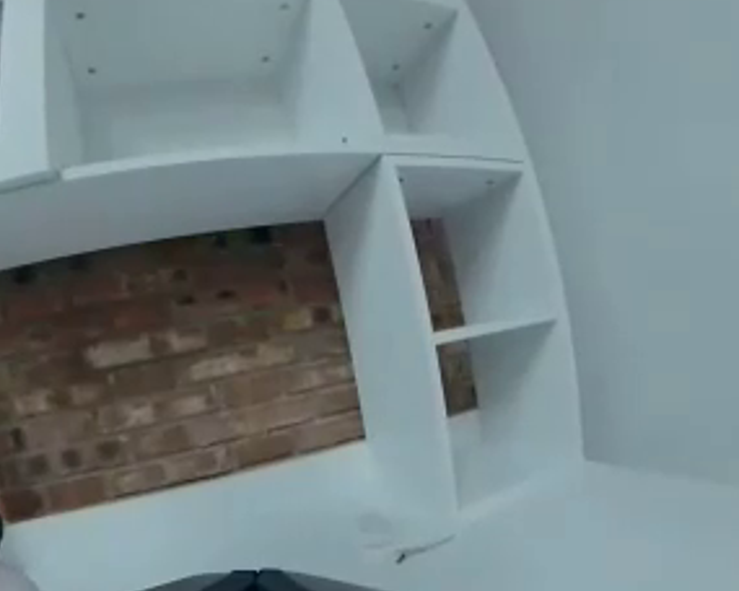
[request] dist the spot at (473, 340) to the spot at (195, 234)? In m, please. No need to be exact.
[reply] around 0.59m
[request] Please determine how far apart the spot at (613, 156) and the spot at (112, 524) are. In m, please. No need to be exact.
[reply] around 1.01m
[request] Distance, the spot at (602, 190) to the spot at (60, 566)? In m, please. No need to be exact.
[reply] around 1.05m
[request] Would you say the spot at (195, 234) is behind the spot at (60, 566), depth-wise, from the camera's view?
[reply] yes
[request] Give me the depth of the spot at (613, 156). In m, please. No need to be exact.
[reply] around 0.60m
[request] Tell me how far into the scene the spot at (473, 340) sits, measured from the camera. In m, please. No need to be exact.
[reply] around 0.82m
